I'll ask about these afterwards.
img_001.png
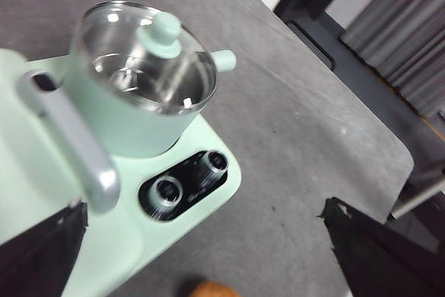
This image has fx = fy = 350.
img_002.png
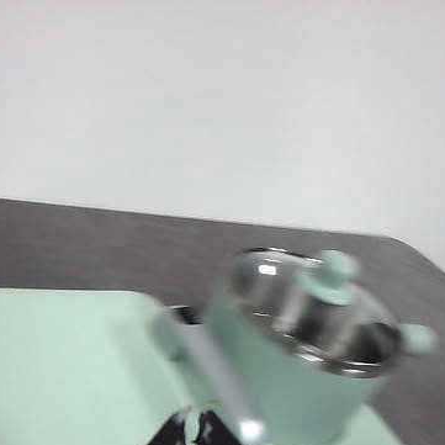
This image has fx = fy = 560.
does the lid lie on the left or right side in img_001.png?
Left.
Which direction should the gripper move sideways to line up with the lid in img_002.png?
Right.
